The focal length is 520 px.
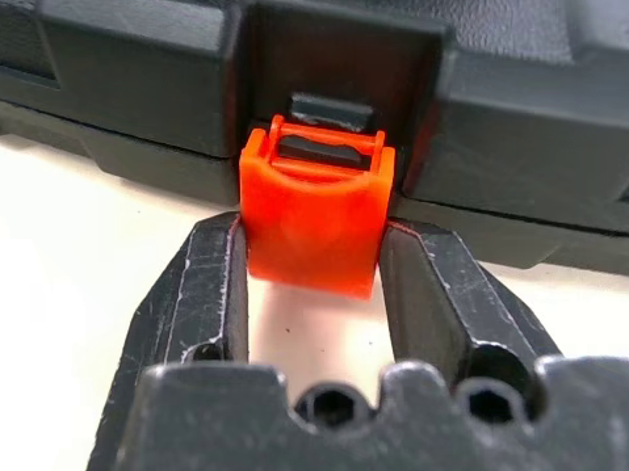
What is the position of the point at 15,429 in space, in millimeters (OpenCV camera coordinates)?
(-67, 43, 113)

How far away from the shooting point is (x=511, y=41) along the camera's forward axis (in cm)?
8.7

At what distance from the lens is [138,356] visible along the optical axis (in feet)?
0.21

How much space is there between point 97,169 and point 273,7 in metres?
0.08

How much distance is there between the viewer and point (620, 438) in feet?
0.17

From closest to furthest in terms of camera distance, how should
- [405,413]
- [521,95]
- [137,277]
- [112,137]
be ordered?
[405,413], [521,95], [112,137], [137,277]

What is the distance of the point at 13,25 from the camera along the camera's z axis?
0.306ft

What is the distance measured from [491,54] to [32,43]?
84mm

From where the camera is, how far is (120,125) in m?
0.11

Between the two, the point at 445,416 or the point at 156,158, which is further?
the point at 156,158

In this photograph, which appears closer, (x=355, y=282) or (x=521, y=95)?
(x=521, y=95)

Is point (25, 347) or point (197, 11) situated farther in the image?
point (25, 347)

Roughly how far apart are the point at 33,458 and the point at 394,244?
90mm

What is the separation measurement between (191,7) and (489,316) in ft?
0.22

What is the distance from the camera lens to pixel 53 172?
0.15 meters

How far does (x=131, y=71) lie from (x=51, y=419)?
3.12 inches

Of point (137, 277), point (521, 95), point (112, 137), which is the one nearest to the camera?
point (521, 95)

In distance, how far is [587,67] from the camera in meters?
0.09

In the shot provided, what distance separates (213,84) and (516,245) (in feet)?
0.24

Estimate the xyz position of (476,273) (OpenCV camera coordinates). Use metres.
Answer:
(0.024, 0.006, 0.081)

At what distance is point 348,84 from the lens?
0.10 meters

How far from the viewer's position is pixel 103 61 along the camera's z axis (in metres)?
0.09

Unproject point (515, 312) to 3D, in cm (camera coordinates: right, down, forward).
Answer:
(2.7, 1.0, 7.2)
